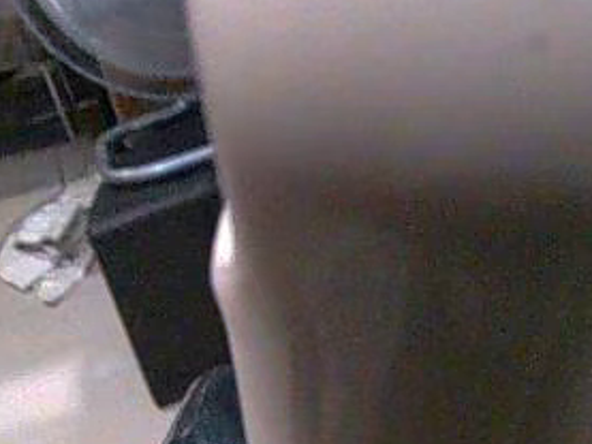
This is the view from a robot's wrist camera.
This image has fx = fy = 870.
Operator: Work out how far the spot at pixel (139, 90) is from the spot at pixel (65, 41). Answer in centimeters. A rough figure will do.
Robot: About 10 cm apart.
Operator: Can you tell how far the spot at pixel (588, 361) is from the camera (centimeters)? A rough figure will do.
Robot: Close to 5 cm.
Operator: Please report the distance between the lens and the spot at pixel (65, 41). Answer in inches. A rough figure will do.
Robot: 42 in from the camera.
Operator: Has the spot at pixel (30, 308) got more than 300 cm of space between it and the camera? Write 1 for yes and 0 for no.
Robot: 0
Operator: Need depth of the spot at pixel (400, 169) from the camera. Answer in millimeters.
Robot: The camera is 49 mm from the spot at pixel (400, 169).
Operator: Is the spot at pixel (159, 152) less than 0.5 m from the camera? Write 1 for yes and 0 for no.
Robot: 0
